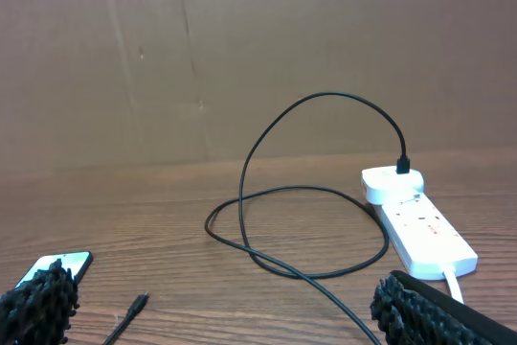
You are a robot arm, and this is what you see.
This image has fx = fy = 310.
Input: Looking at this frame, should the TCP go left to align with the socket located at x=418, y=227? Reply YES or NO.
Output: NO.
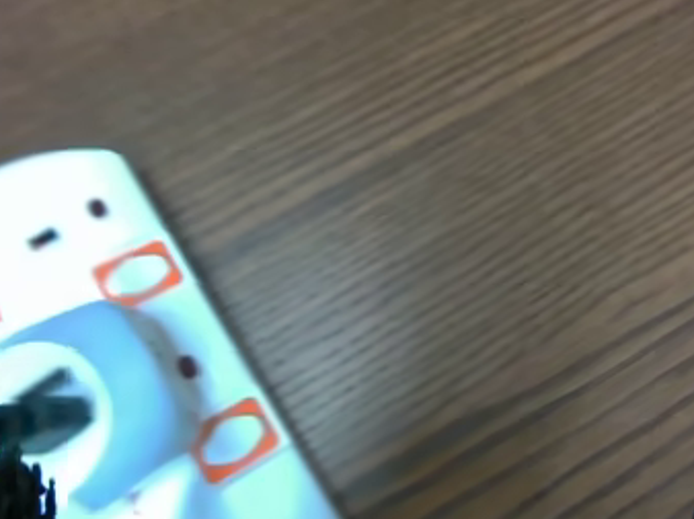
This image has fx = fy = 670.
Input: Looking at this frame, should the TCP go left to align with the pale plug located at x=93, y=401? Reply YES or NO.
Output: YES.
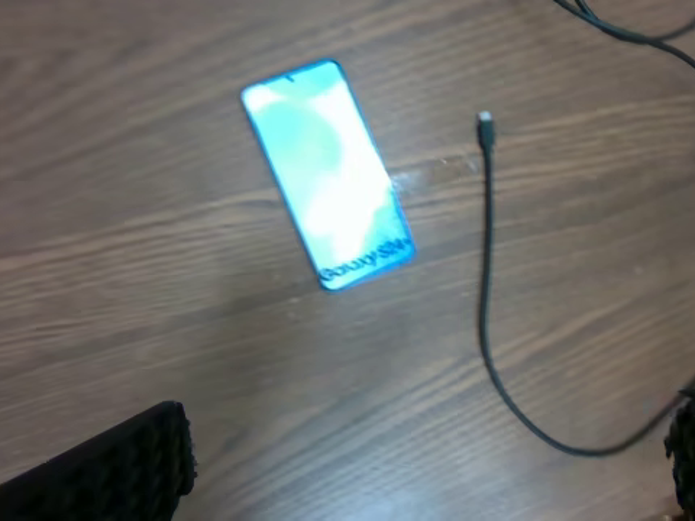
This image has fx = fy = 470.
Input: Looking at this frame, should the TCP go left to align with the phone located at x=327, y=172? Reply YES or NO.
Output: YES.
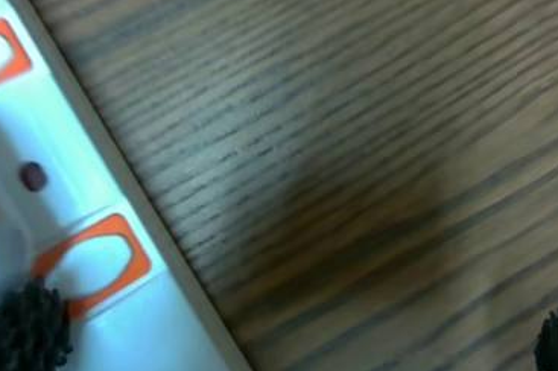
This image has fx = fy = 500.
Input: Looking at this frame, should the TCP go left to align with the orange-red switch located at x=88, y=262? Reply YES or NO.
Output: YES.
